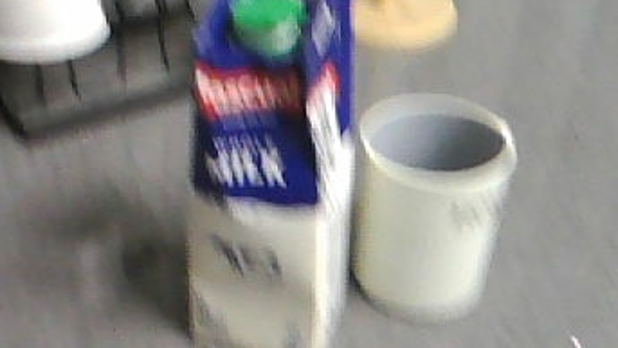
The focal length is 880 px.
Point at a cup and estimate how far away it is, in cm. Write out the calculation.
Location: (438, 161)
Edges: (429, 320), (440, 97)
Span in pixels = sqrt((440 - 429)^2 + (320 - 97)^2) = 223 px
Real span: about 13.1 cm
Depth = focal length * real span / span in pixels = 880 * 13.1 / 223 = 51.7 cm
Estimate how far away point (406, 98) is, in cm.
69.1
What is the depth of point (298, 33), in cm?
39.3
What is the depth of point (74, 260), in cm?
56.5
